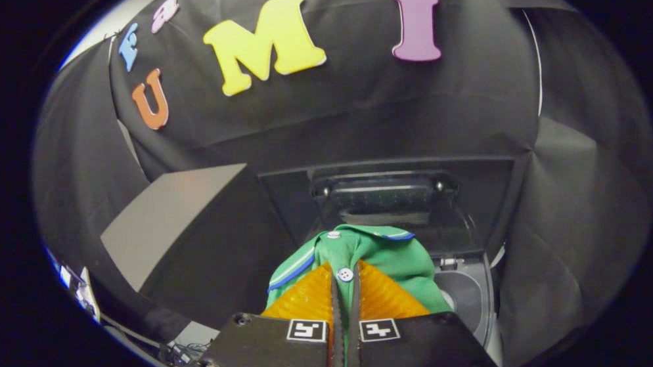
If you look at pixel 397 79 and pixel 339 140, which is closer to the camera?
pixel 397 79

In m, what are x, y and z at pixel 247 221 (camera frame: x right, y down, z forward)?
(-0.147, 0.081, 0.369)

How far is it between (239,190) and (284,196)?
4.03 inches

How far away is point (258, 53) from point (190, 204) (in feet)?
1.642

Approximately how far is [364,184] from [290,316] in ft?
0.689

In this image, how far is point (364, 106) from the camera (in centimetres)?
57.2

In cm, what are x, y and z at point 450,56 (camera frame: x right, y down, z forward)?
(33.3, -40.7, 40.1)

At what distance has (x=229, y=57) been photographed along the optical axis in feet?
1.606

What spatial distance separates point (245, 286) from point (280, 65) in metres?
0.622

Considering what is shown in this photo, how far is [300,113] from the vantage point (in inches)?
24.06

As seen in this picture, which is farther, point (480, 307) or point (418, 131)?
point (418, 131)

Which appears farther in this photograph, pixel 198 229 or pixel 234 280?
pixel 234 280

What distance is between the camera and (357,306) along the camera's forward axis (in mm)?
86

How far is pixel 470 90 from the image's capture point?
1.424 feet

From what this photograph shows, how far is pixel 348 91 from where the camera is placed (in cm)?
54.7

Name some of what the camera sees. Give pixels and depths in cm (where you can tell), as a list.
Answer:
- shirt (382, 255): 14.0 cm
- washer (382, 203)
- cloth wall (342, 102): 57.2 cm

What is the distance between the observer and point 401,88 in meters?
0.516

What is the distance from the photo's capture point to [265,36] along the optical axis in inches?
17.22
